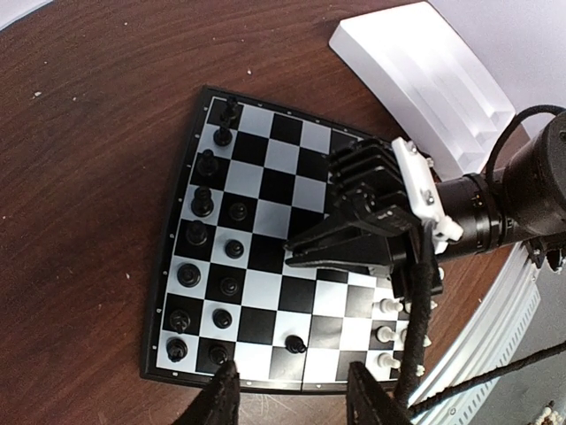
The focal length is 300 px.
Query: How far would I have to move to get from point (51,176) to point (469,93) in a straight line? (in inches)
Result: Close to 23.7 in.
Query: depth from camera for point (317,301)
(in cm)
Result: The depth is 26.2 cm.
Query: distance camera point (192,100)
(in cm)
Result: About 28.4 cm from the camera.
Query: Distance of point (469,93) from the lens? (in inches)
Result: About 16.5 in from the camera.
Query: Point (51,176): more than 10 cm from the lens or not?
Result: Yep.
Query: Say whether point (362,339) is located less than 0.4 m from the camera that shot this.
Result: Yep.
